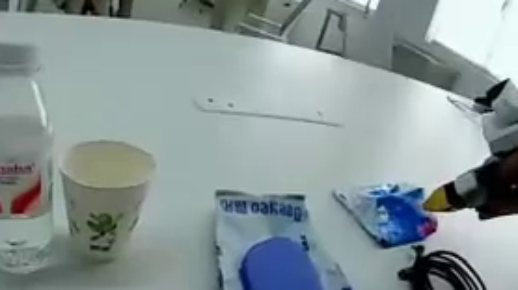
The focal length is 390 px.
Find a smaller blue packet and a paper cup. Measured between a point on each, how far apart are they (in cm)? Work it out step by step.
Smaller blue packet: at (388, 210), depth ≈ 47.3 cm
Paper cup: at (107, 173), depth ≈ 30.5 cm
Offset across the image ≈ 31.9 cm
Depth offset = 47.3 - 30.5 = 16.8 cm
Total distance = √(offset across the image² + depth offset²) = √(31.9² + 16.8²) = 36.1 cm
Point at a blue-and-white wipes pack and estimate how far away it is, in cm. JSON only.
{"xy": [269, 222], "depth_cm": 39.3}
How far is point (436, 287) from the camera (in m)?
0.386
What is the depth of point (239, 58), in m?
0.909
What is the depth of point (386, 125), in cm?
79.8
